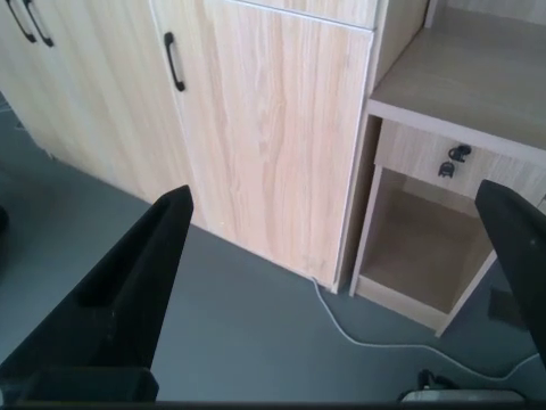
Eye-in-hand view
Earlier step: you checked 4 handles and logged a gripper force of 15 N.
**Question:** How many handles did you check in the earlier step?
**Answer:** 4 handles

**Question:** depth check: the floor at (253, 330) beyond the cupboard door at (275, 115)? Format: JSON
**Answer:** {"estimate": true}

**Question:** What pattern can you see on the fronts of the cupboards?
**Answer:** Pale wood grain

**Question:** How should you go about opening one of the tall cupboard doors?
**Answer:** Grip its handle and pull gently

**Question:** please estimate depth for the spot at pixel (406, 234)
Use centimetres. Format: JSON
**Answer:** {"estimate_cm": 110.0}

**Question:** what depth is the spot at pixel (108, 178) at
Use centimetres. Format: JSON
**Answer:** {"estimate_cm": 133.1}

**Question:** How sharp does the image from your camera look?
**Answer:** The image is slightly soft and lacks fine detail.

